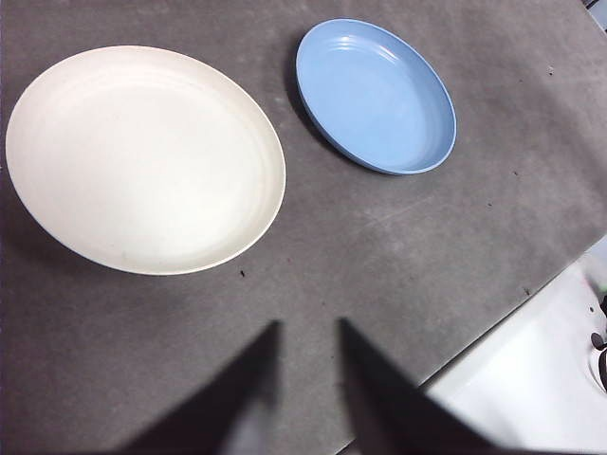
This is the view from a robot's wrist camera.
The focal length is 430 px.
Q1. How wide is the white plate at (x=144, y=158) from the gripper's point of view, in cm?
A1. 20.2 centimeters

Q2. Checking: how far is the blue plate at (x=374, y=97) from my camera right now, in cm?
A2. 49.3 centimeters

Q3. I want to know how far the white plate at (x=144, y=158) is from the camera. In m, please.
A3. 0.350 meters

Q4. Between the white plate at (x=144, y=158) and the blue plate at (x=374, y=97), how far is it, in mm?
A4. 269 millimeters

